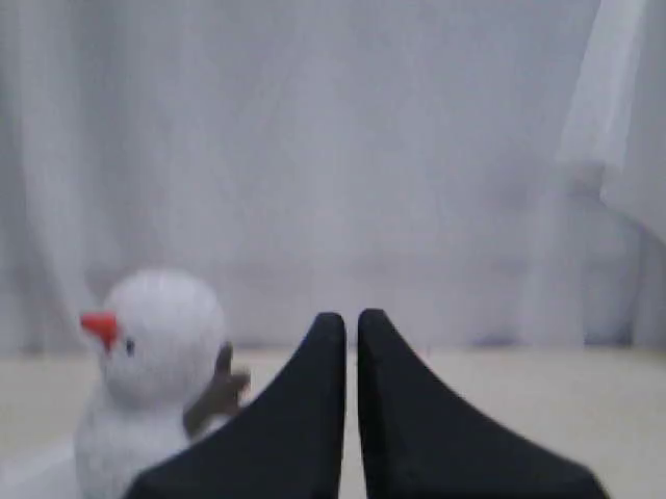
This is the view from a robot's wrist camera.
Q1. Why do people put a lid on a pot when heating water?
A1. A lid keeps the heat in, so the water boils sooner.

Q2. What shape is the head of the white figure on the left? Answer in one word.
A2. Round

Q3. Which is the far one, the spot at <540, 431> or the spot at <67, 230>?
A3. The farther one is the spot at <67, 230>.

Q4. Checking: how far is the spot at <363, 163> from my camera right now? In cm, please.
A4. Approximately 68.3 centimeters.

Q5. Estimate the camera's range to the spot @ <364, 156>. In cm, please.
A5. That's 68.0 centimeters.

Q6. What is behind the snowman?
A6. Pale hanging fabric is behind the snowman.

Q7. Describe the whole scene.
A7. A fluffy white snowman figure stands on the left side of a pale surface. Two dark gripper fingers reach in from the bottom of the view, and pale hanging fabric fills the background. The picture is rather blurry.

